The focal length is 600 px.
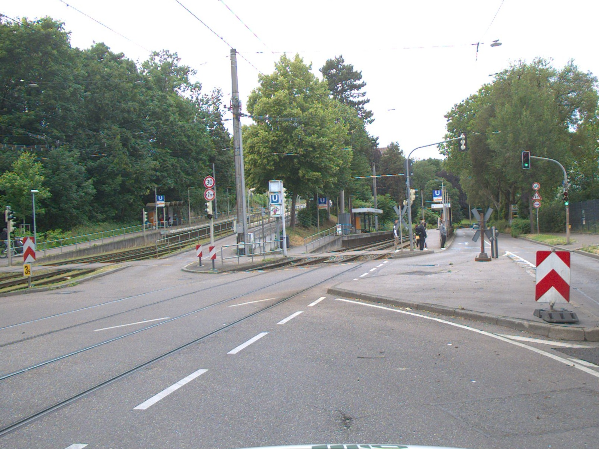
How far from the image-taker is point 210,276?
74.7ft

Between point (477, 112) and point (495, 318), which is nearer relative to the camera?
point (495, 318)

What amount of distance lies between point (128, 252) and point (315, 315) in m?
38.8

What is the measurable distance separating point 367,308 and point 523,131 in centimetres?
4520

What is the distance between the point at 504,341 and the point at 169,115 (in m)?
65.6

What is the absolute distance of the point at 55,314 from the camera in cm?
1345

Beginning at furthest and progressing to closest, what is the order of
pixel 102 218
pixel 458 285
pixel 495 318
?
pixel 102 218
pixel 458 285
pixel 495 318

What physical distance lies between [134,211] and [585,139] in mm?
48467

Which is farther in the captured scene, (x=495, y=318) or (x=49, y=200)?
(x=49, y=200)

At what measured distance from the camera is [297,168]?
4776 cm

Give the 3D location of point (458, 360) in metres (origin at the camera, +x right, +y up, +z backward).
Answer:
(1.79, -1.47, -6.75)

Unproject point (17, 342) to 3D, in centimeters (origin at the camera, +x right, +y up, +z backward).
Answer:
(-451, -180, -992)

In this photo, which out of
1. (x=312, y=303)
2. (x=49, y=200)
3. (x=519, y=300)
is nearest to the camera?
(x=519, y=300)

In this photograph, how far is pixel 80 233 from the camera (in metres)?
51.1

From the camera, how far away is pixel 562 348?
7.36 meters

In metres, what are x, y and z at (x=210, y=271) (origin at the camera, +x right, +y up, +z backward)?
(-3.57, -1.81, -24.46)

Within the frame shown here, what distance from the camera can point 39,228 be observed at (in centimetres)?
5144

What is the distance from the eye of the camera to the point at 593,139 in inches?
2465

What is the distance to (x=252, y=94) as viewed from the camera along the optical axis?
50979 millimetres

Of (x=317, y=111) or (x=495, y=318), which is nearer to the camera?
(x=495, y=318)

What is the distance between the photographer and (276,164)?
1901 inches

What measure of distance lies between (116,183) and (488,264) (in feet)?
142

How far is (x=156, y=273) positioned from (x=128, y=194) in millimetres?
41076
